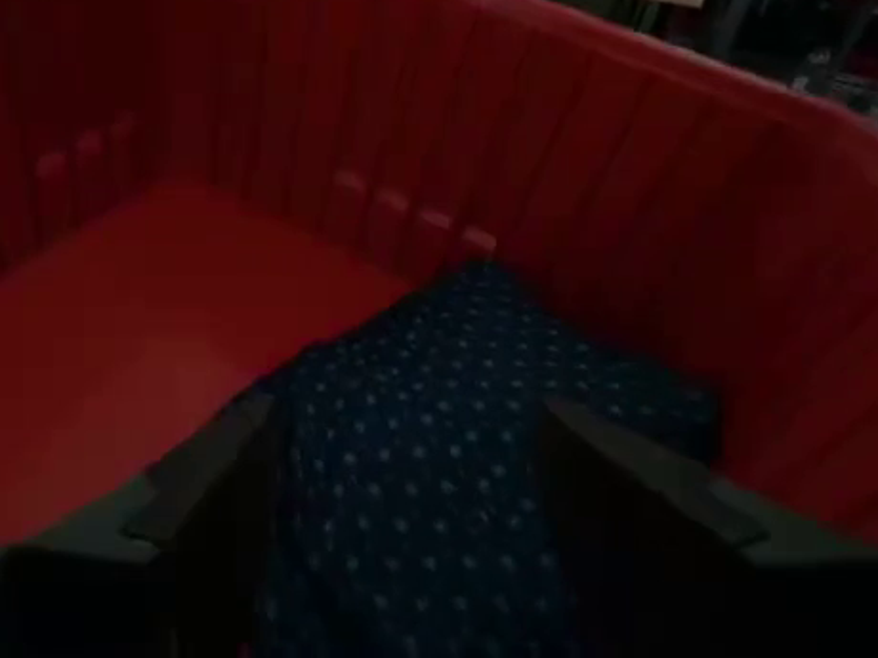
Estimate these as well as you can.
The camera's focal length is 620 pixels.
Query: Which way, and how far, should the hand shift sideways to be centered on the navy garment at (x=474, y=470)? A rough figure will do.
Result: right 0.04 m
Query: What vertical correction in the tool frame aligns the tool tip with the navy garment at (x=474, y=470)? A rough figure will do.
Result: down 0.09 m
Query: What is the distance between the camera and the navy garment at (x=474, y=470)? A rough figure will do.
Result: 0.26 m
